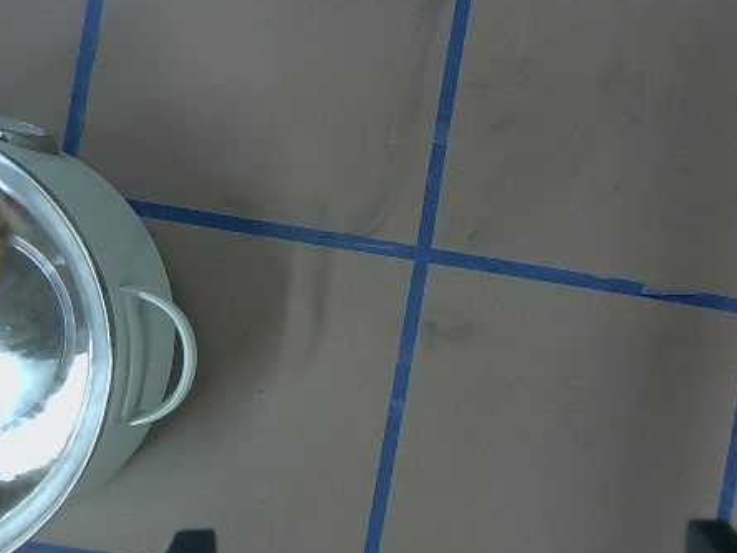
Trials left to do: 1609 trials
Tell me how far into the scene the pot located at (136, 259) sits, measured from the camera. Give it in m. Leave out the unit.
0.443

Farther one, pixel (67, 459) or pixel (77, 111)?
pixel (77, 111)

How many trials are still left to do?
There are 1609 trials left to do.

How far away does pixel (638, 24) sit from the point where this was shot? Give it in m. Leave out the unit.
0.510

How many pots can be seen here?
There is one pot in view.

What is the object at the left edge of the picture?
It is a pale grey-green cooking pot with a clear lid.

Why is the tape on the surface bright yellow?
The tape is actually blue, not yellow.

